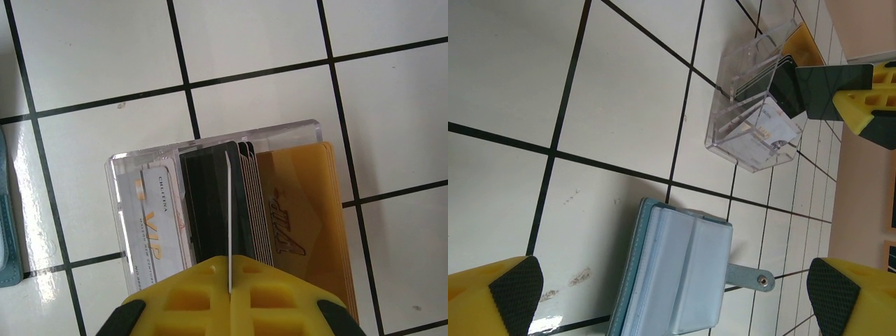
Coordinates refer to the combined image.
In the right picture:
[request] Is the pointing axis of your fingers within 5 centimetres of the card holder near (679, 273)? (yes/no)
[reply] no
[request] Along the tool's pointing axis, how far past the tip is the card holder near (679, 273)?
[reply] around 8.8 centimetres
